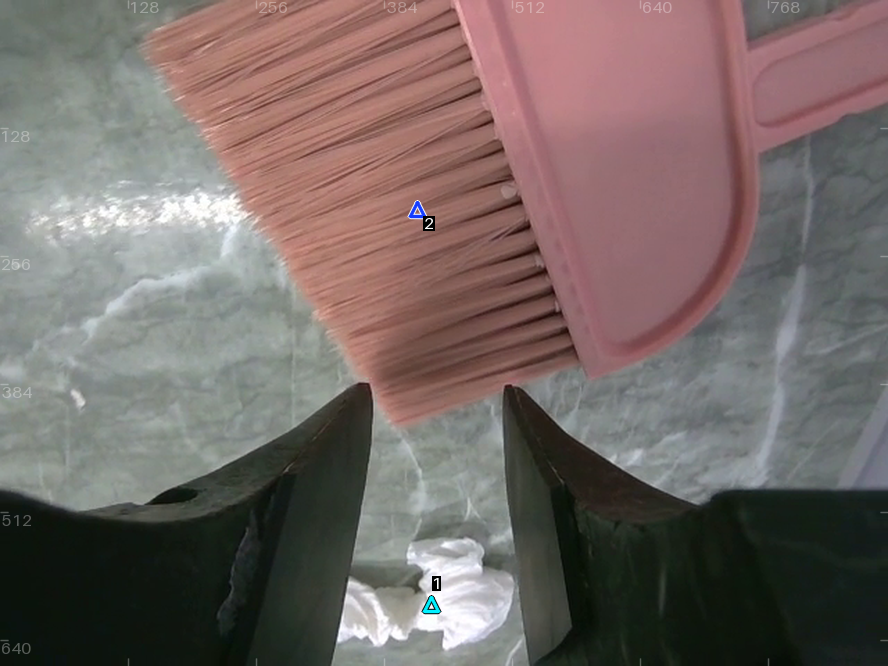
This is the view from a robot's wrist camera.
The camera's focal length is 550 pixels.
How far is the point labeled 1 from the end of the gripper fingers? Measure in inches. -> 4.5 inches, roughly.
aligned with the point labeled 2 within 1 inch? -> No
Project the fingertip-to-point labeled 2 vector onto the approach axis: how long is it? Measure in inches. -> Around 0.9 inches forward.
